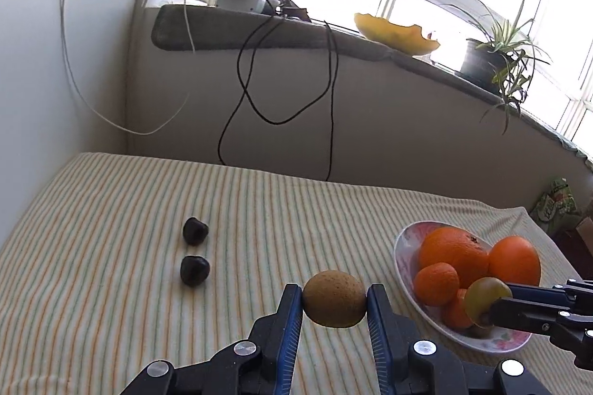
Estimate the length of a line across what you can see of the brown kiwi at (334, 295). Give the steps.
True span ≈ 2.4 cm
Edges: (334, 270), (334, 328)
Span in pixels = 328 − 270 = 58 px
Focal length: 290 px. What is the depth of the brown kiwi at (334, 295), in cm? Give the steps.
Distance = focal length × true span ÷ span in pixels = 290 × 2.4 ÷ 58 = 12.0 cm
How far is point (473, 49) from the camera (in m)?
0.56
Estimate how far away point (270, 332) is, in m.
0.09
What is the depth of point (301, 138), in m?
0.55
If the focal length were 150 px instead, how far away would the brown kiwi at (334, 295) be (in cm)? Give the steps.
Distance = focal length × true span ÷ span in pixels = 150 × 2.4 ÷ 58 = 6.2 cm
